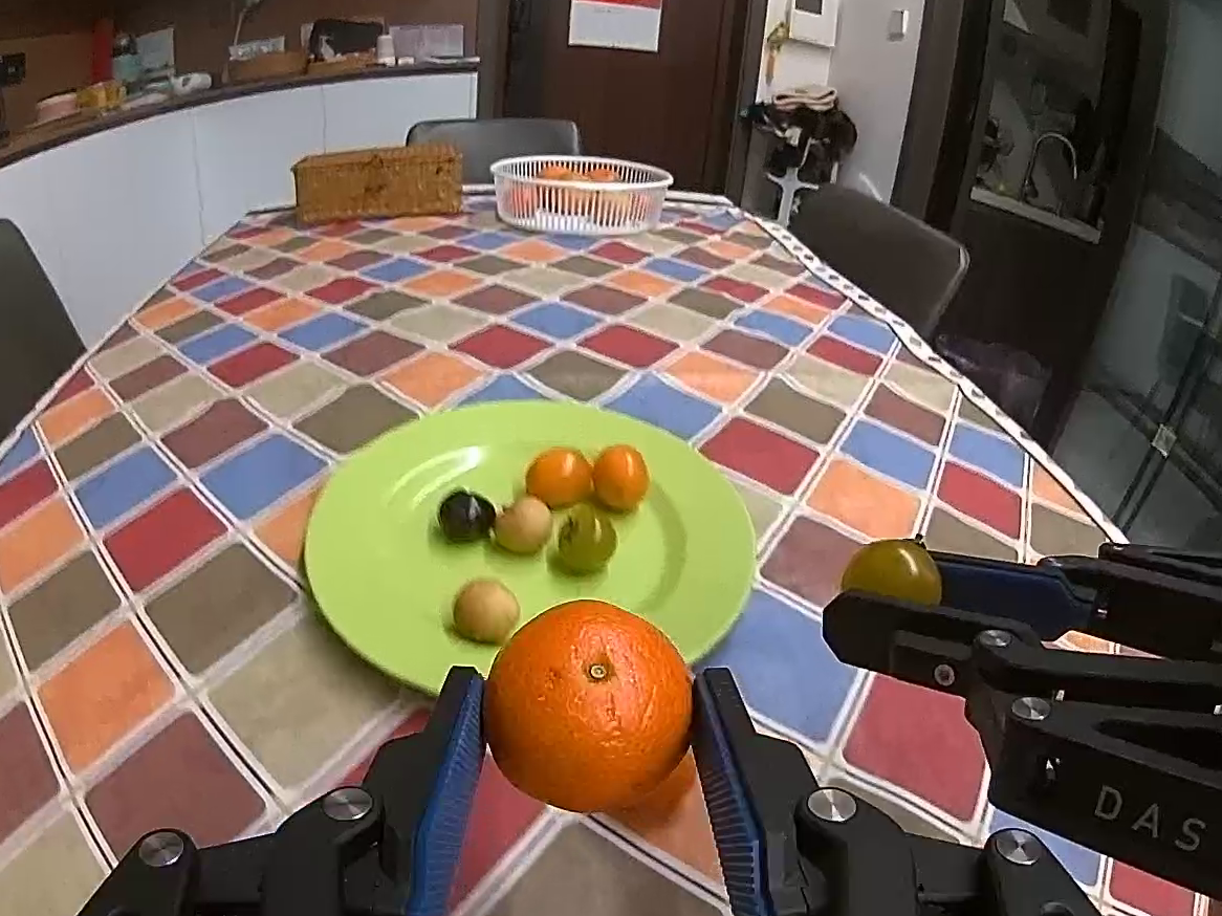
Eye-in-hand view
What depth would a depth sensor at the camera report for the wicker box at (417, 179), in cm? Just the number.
81.4
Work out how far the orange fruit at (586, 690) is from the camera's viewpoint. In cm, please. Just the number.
10.3
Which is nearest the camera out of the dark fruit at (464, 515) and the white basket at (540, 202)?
dark fruit
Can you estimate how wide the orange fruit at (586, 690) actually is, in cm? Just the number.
3.6
